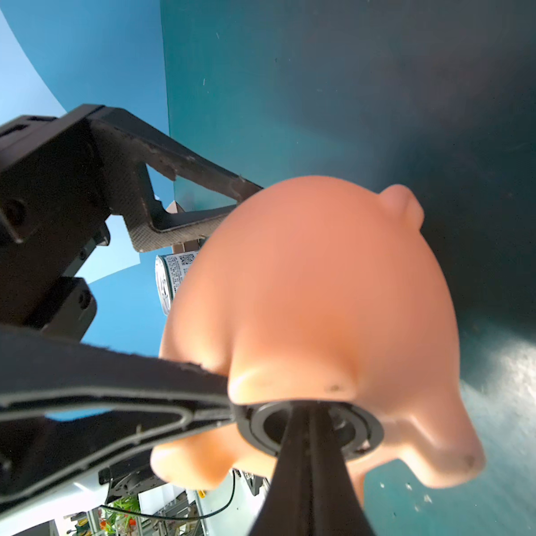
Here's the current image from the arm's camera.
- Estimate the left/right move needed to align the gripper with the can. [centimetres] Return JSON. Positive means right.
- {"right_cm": -15.2}
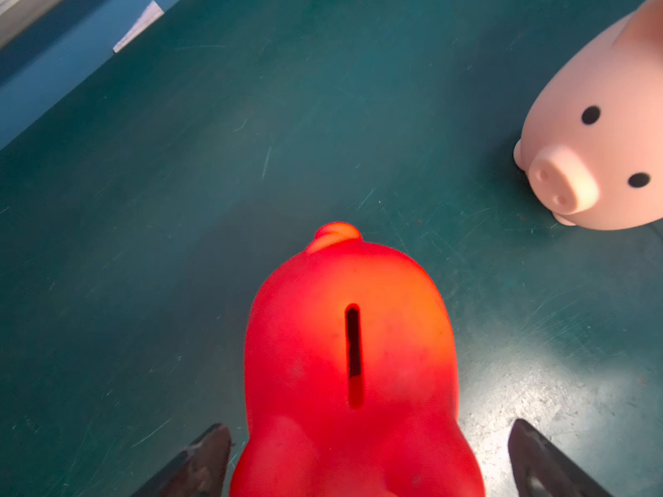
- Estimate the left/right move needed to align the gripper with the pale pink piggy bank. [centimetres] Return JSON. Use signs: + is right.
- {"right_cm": 12.5}
